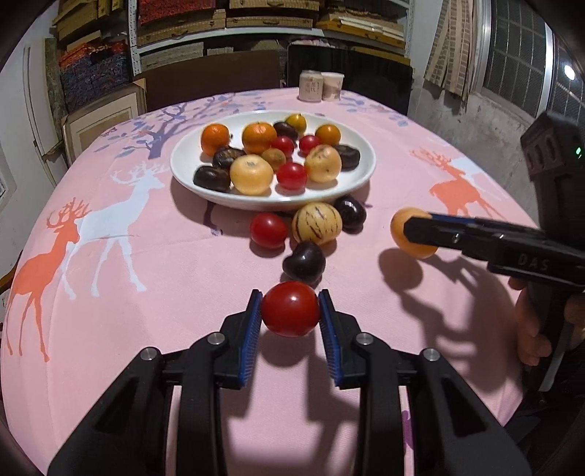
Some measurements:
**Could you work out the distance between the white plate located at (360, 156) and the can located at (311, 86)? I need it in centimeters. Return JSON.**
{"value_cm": 38.5}

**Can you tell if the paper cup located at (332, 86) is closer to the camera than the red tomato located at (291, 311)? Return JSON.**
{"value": false}

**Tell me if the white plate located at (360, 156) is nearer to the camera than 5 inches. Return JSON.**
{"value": false}

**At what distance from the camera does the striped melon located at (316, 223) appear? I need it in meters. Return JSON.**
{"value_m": 0.170}

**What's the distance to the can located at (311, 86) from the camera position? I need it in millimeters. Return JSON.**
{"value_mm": 501}

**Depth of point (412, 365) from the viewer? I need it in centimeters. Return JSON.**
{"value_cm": 6.4}

